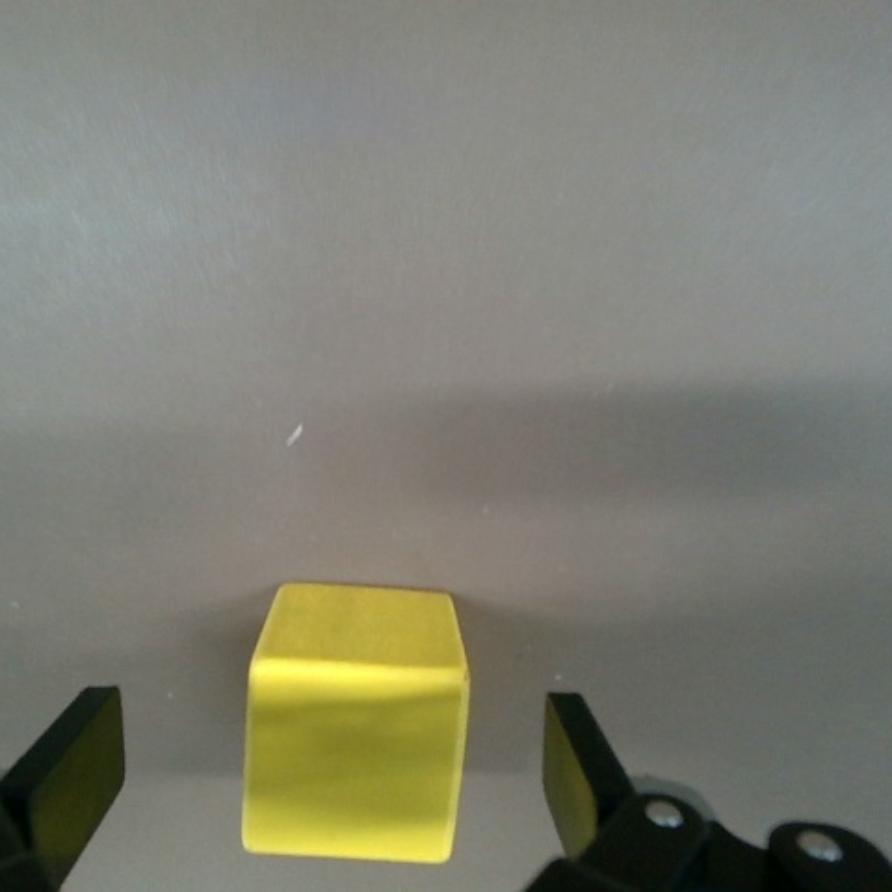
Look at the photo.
the yellow block at pixel (359, 673) fingertip range: 0.010 metres
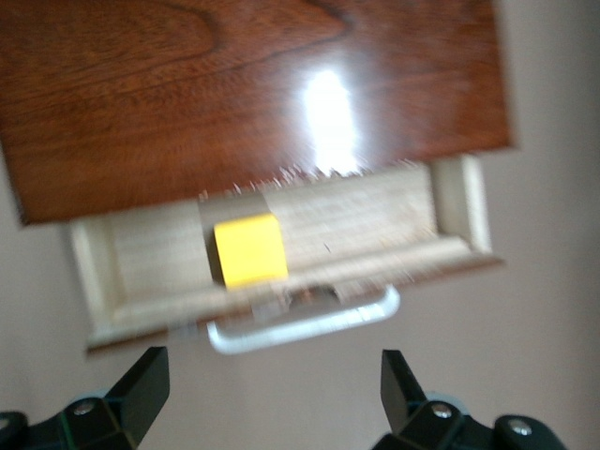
the yellow block at pixel (248, 243) fingertip range: 0.157 metres
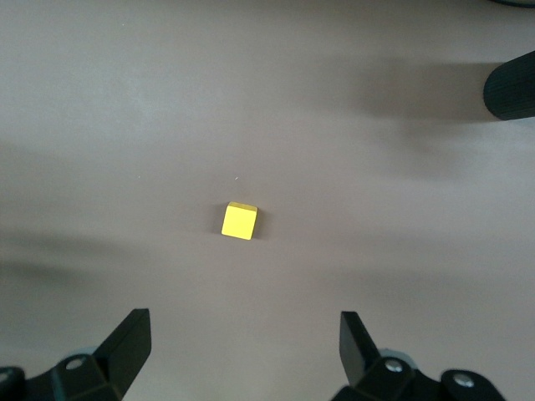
the yellow block at pixel (240, 216) fingertip range: 0.373 metres
